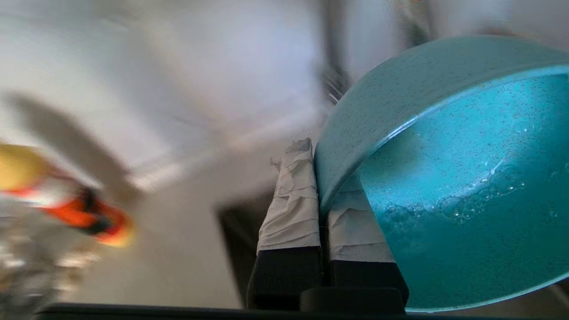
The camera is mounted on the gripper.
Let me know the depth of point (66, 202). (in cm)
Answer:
35.7 centimeters.
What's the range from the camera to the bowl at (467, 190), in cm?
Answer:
17.6 centimeters.
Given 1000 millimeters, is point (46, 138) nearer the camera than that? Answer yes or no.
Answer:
Yes.
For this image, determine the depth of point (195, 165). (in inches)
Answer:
21.5 inches.
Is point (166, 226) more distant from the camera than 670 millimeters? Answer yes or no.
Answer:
No.
